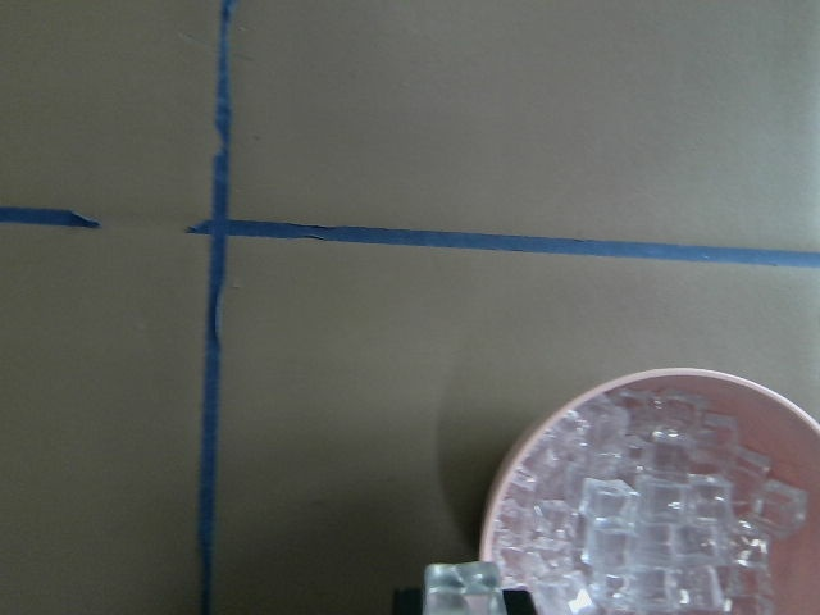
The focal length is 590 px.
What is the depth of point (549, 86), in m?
0.392
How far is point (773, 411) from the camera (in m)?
0.345
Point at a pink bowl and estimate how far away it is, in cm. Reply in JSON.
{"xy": [778, 429], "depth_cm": 34.5}
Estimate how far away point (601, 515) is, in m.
0.345
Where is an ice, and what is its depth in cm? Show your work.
Position in the image: (778, 502)
Opposite edges: (769, 532), (788, 486)
Size in the image = sqrt((788 - 769)**2 + (532 - 486)**2) = 50 px
Physical size ~ 2.9 cm
Distance = focal length * physical size / size in the image = 590 * 2.9 / 50 = 34.2 cm
